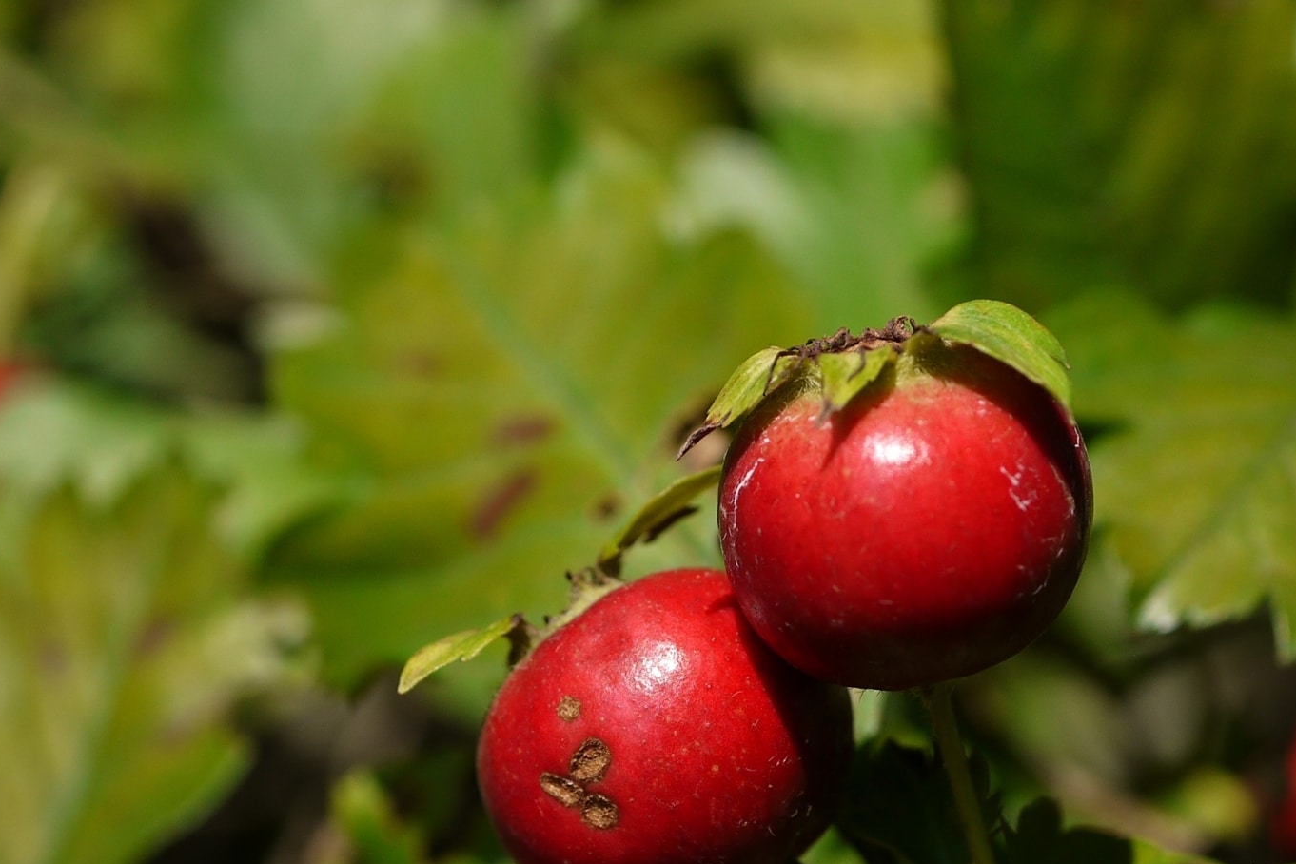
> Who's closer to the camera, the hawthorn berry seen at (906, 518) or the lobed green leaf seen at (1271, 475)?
hawthorn berry
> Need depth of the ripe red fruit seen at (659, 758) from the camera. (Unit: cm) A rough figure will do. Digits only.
9
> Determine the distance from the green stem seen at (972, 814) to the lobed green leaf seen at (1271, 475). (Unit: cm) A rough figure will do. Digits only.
4
